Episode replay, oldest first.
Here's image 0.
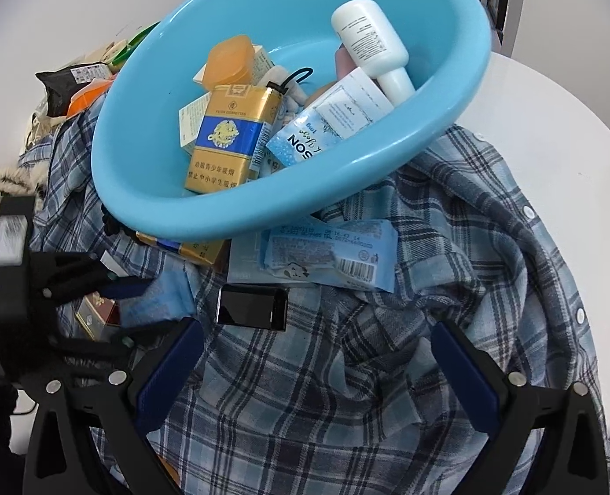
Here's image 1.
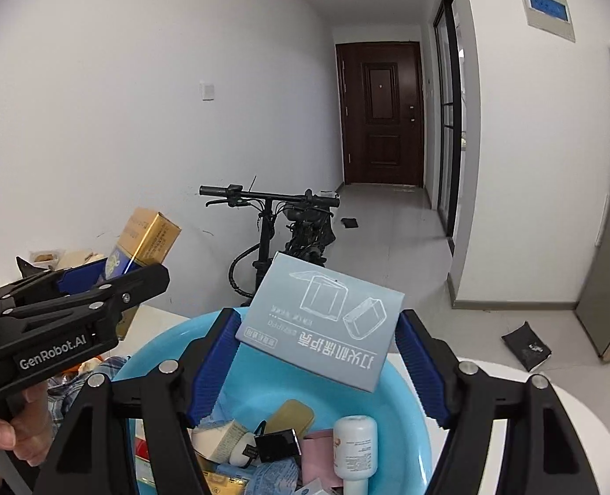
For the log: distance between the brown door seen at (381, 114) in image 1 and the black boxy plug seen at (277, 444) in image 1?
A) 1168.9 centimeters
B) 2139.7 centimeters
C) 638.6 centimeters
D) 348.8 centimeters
D)
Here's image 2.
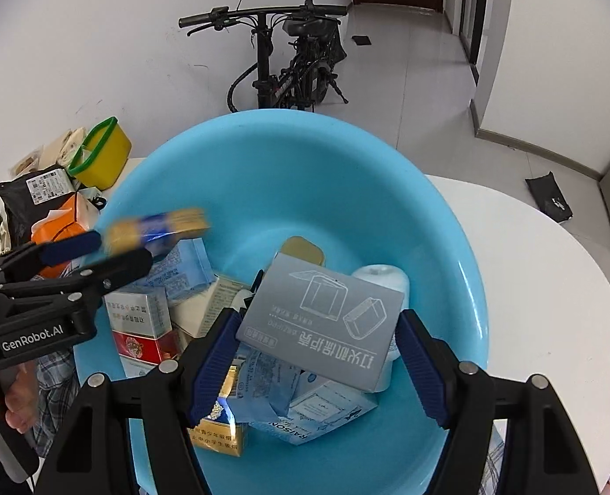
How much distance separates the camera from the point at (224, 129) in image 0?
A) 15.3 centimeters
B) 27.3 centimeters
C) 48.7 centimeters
A)
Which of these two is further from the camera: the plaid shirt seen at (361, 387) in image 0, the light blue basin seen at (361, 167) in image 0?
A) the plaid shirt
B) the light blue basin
A)
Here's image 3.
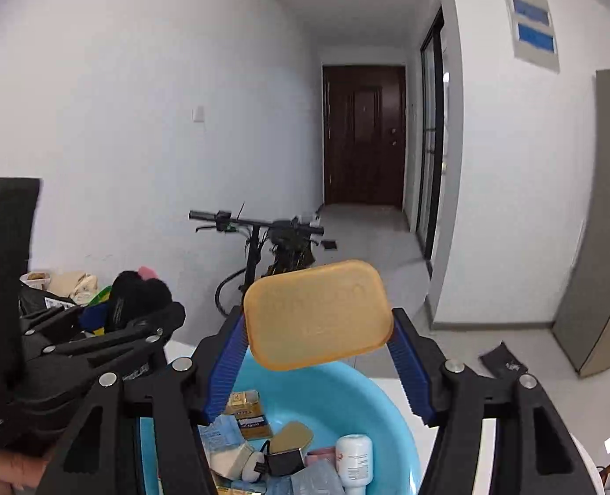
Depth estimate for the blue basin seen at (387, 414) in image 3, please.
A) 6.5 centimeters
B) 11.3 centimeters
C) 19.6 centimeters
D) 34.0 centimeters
C)
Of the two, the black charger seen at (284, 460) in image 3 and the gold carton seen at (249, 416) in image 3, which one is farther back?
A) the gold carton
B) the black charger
A)
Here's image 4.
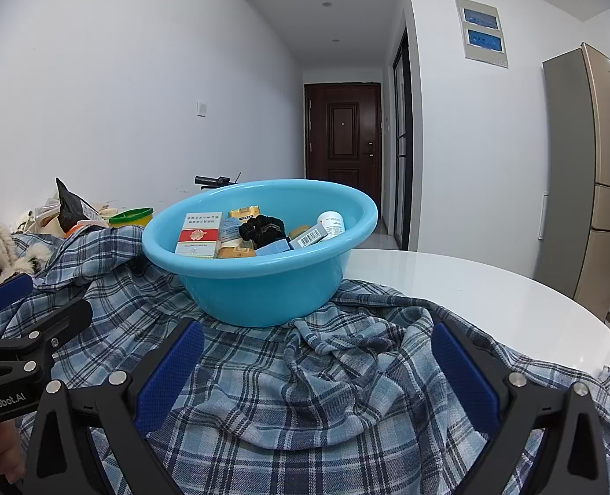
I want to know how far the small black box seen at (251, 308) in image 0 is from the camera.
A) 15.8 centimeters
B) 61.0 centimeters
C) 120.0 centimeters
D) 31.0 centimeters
A)
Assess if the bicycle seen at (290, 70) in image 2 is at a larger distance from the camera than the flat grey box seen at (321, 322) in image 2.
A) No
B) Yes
B)
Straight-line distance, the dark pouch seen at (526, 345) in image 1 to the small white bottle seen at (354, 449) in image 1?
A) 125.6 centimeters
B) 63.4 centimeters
A)
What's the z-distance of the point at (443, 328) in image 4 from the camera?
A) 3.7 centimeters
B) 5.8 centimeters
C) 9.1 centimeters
C)
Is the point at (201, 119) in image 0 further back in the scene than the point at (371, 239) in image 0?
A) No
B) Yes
B)
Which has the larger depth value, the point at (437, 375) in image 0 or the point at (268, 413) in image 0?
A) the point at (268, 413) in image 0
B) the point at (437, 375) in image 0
A)
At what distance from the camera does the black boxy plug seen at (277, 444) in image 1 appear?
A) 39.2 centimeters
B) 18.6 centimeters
B)
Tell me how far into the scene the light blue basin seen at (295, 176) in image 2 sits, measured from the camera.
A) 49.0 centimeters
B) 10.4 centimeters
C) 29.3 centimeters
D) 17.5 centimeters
D)
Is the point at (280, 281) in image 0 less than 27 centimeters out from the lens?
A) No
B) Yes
B)
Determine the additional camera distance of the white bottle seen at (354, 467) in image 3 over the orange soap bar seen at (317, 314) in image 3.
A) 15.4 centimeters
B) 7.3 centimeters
B)
